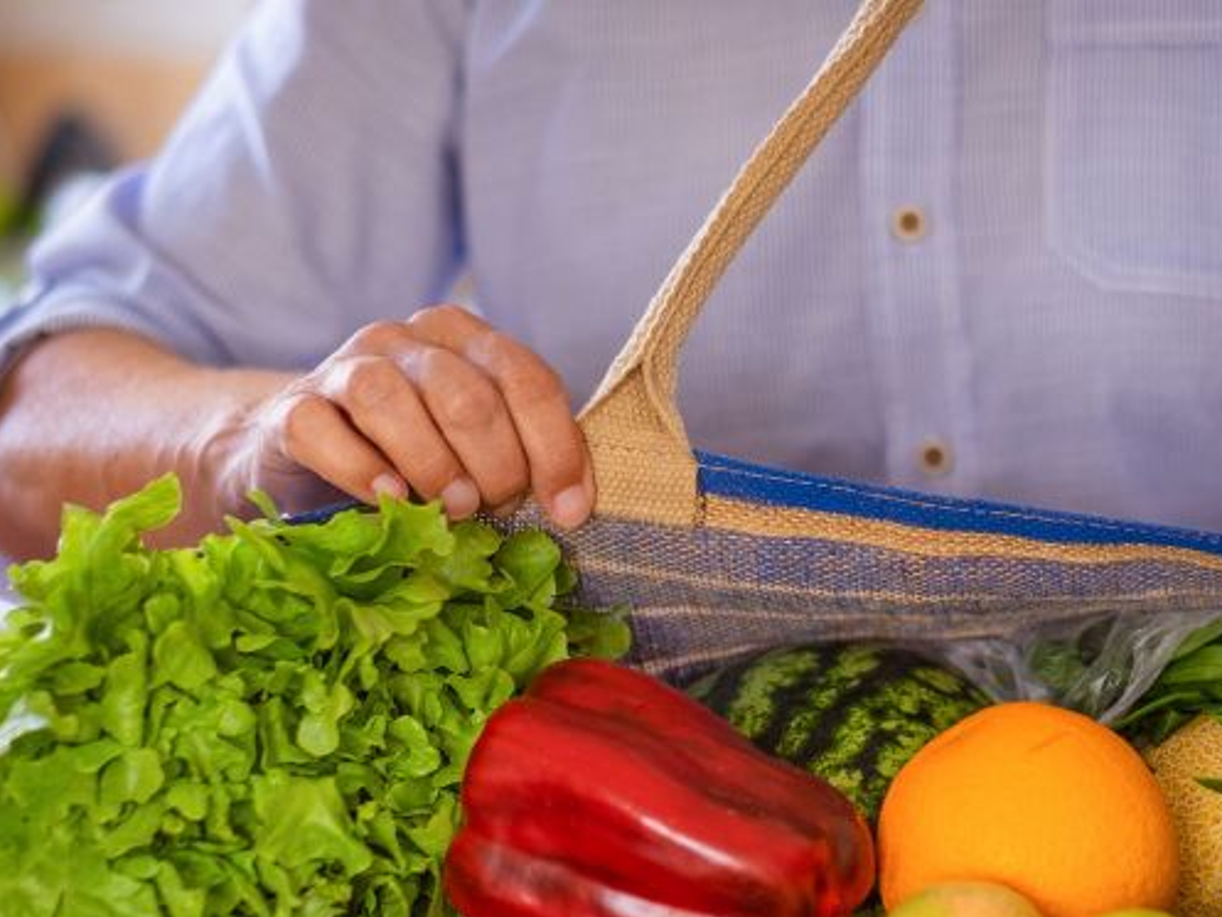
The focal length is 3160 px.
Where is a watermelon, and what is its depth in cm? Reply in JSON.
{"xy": [842, 709], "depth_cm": 105.3}
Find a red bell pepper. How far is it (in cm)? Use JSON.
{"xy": [655, 837], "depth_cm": 96.7}
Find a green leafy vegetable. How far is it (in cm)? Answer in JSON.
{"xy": [227, 738], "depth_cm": 97.4}
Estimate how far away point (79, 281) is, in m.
1.336
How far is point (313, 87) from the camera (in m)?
1.354
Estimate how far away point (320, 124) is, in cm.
135.7
